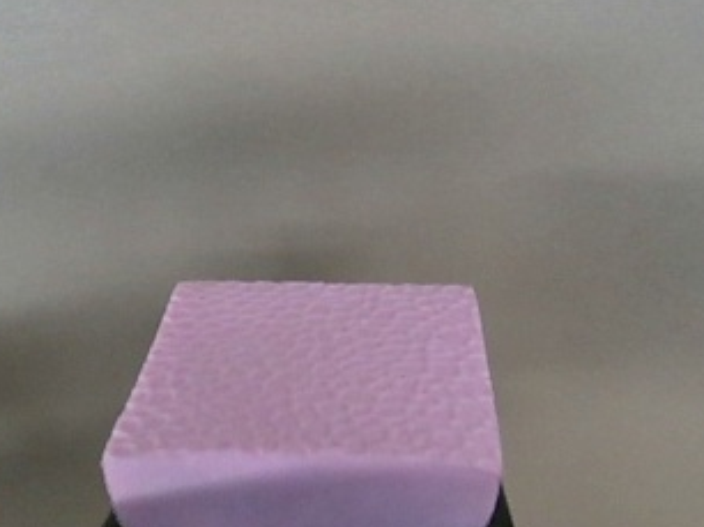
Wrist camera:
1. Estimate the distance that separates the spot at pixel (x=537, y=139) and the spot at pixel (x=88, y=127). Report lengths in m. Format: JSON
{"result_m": 0.141}
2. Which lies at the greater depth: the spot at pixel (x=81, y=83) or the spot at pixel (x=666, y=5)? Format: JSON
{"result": "spot at pixel (x=81, y=83)"}
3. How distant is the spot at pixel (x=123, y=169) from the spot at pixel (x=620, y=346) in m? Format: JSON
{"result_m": 0.167}
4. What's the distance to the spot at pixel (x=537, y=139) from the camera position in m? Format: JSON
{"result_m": 0.261}
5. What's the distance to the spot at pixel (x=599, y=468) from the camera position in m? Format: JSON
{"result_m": 0.295}
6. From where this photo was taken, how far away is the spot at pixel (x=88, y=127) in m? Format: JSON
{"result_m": 0.284}
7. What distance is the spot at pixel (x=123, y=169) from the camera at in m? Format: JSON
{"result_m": 0.287}
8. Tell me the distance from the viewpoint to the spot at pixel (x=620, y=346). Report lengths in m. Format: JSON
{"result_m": 0.280}
